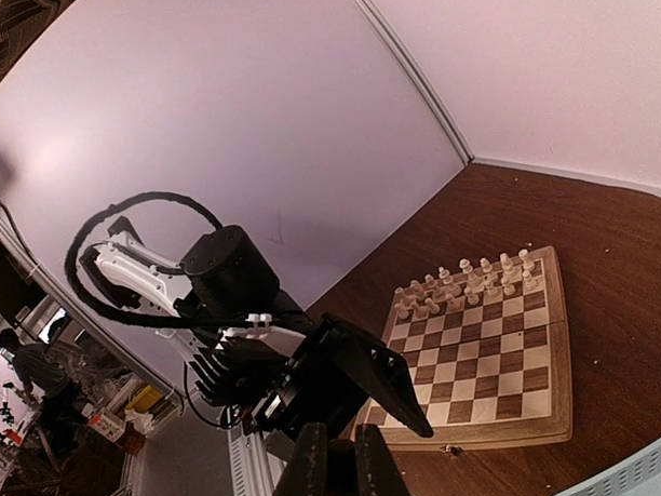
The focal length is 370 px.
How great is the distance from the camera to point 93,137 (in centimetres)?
66.8

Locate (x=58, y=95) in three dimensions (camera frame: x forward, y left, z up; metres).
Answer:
(0.614, 0.608, 0.339)

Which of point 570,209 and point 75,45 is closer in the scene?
point 570,209

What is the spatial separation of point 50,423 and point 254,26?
393.9 cm

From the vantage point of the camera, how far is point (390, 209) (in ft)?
3.00

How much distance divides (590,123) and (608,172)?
3.88 inches

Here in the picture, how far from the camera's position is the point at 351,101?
0.82m

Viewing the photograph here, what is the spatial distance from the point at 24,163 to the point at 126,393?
68.7 centimetres

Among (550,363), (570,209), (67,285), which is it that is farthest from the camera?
(67,285)

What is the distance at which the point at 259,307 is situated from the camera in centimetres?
28.1

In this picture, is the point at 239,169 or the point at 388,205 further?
the point at 388,205

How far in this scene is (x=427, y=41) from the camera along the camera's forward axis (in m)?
0.71

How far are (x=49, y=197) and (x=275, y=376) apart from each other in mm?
793

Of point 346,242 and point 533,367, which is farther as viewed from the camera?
point 346,242

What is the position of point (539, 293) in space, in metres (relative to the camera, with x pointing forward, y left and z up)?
(0.431, -0.277, -0.061)

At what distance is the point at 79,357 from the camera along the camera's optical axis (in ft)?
3.25

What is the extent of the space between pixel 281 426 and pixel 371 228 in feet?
2.36

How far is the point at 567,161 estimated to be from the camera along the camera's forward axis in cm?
59.6

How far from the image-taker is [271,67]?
0.74m

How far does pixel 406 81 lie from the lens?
84.1 centimetres

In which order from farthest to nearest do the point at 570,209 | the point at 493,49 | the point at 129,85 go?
the point at 129,85 > the point at 493,49 > the point at 570,209

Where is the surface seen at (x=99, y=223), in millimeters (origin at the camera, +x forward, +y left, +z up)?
(719, 523, 56)

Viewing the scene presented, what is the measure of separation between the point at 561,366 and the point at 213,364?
361 millimetres
